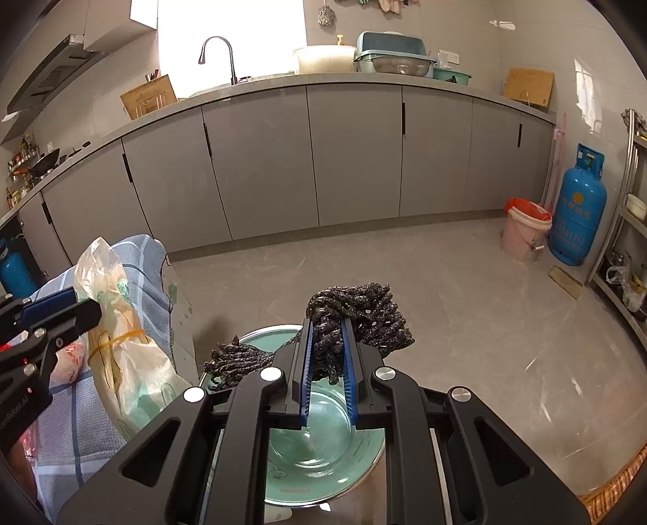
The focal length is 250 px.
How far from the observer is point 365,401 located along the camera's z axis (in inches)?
2.58

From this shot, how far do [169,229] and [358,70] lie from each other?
3.939ft

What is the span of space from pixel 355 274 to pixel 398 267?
0.191 meters

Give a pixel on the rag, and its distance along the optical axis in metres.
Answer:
(360, 311), 0.123 metres

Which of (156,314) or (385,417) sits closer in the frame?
(385,417)

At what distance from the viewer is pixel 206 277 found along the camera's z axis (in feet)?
3.554

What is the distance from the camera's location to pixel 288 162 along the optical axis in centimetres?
97.7

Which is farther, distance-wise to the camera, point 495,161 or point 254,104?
point 495,161

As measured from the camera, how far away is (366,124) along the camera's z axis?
0.917 meters

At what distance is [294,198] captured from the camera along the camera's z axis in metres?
1.082

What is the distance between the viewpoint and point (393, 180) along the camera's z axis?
1093 millimetres

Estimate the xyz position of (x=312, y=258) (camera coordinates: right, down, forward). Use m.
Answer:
(-0.051, -0.031, 1.126)

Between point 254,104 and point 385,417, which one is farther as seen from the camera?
point 254,104

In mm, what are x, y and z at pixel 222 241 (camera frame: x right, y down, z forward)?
(-496, -118, 1149)

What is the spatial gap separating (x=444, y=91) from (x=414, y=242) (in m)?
0.763

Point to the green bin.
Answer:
(324, 460)

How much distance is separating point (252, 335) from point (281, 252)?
913 mm

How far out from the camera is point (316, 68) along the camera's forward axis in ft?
2.508

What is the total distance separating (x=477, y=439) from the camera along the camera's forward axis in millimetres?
42
